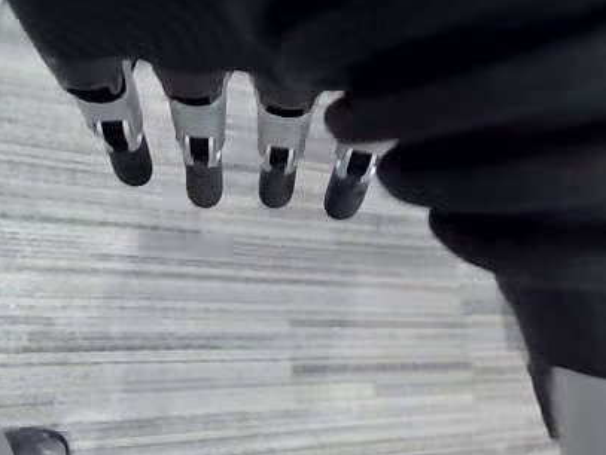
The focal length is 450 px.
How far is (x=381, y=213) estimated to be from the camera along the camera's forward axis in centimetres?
84.7

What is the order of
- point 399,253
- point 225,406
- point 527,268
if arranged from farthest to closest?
point 399,253, point 225,406, point 527,268

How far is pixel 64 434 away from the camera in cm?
53.3

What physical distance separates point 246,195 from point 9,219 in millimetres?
335

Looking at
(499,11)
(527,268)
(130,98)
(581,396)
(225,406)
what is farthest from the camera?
(225,406)

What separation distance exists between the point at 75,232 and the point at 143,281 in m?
0.11

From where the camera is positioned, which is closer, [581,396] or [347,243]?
[581,396]

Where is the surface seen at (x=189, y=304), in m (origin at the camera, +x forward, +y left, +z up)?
(0.648, 0.167, -0.114)

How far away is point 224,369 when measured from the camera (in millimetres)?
633

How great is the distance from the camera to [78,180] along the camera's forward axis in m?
0.65

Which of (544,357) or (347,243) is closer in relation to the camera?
(544,357)

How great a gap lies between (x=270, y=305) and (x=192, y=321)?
122 mm

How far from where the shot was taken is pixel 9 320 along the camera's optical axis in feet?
1.82

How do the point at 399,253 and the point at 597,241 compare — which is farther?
the point at 399,253

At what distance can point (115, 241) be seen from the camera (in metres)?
0.64

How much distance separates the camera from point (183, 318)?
0.64 m

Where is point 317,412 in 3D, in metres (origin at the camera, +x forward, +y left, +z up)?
(0.665, -0.021, -0.284)

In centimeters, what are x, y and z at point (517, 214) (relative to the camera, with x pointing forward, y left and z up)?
(8.1, -3.8, 0.2)

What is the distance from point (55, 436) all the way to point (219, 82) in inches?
22.23

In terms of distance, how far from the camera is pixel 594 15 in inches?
2.28

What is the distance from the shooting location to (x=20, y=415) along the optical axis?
52.4 cm

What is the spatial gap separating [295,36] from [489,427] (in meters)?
0.87
